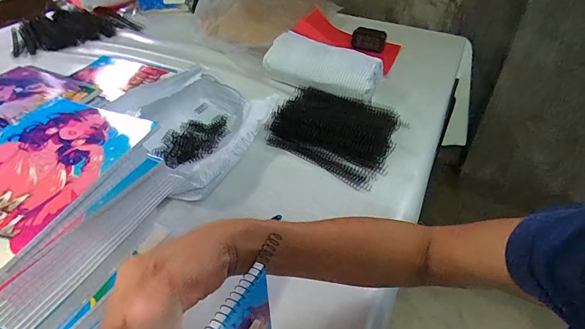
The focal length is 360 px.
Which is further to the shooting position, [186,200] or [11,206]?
[186,200]

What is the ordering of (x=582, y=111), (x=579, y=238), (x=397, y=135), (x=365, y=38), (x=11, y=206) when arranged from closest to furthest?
(x=579, y=238), (x=11, y=206), (x=397, y=135), (x=365, y=38), (x=582, y=111)

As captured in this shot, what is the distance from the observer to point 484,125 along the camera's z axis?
4.306 ft

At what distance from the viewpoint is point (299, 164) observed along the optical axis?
0.646 metres

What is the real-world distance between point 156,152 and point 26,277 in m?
0.361

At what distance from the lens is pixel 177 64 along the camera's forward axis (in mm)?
967

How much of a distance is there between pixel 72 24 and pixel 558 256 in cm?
132.3

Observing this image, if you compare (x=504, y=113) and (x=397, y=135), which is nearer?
(x=397, y=135)

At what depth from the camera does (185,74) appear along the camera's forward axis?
0.648 meters

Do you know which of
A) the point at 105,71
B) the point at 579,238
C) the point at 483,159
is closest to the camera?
the point at 579,238

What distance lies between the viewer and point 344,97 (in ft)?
2.541

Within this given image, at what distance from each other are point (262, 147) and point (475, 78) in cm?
86.5

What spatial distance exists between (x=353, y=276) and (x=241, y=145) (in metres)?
0.318

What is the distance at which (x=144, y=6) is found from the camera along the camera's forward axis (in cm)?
121.5

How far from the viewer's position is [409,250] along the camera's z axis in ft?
1.175

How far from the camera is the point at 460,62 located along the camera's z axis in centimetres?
114.9

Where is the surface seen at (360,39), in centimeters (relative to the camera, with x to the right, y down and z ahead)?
(19.5, -36.0, 104.5)

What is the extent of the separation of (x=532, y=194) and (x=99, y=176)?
158.6cm

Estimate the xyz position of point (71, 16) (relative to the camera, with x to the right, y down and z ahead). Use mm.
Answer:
(-691, -461, 1122)

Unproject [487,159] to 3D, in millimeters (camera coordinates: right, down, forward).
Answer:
(754, -19, 1404)

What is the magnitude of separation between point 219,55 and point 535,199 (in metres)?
1.330

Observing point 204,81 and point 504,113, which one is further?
point 504,113

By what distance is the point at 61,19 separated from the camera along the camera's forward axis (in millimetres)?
1119
